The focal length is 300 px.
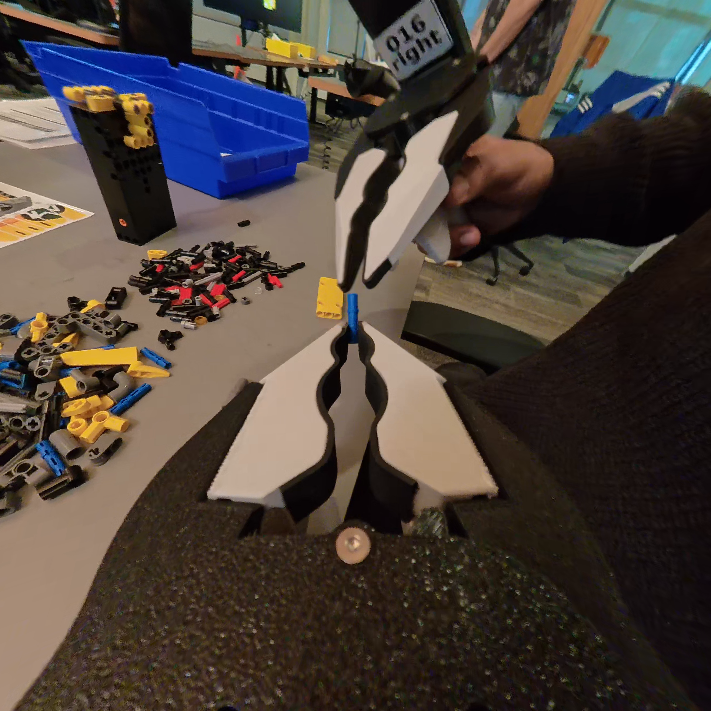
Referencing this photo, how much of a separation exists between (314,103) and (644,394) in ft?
17.295

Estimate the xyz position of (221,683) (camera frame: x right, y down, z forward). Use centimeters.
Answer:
(-1.7, 4.2, 3.8)

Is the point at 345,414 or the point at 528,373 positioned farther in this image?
the point at 528,373

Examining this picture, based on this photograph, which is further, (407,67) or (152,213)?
(152,213)

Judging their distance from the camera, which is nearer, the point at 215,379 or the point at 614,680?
the point at 614,680

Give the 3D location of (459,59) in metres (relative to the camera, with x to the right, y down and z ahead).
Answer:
(0.061, -0.173, 0.174)

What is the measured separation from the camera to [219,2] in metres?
4.047

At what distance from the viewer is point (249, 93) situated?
484 millimetres

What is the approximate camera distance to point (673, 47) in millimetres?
3562

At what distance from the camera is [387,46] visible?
0.590ft

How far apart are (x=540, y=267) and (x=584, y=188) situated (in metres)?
2.411

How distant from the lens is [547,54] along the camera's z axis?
1334mm

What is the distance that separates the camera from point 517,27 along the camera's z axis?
126.0cm

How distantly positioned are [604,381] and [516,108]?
1921mm

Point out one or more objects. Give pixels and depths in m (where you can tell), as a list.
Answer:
- small blue pin (352, 307): 0.140 m
- grey table (250, 346): 0.230 m
- small yellow panel (329, 298): 0.282 m
- blue bin (215, 127)

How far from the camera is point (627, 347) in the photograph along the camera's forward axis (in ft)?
0.479

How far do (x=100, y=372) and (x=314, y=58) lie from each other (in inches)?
201.58

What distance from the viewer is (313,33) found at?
477.8 centimetres
